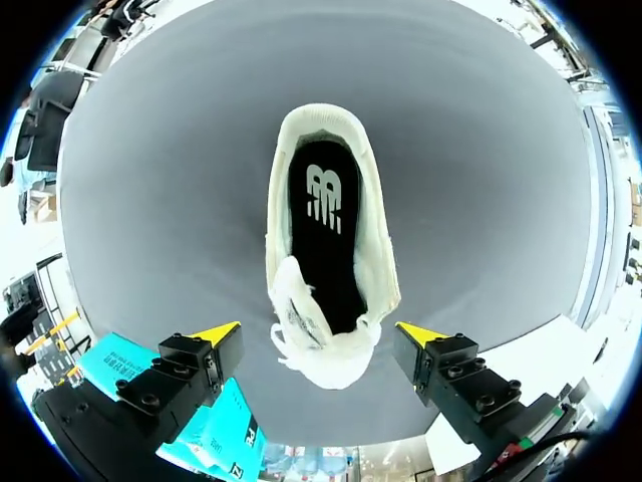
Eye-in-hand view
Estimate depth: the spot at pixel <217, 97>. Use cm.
18.8
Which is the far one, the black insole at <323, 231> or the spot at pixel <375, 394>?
spot at pixel <375, 394>
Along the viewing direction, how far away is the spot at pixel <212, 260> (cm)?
23.6
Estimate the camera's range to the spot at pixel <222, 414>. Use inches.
8.7
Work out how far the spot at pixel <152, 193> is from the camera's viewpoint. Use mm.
219
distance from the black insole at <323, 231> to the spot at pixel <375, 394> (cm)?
28.9
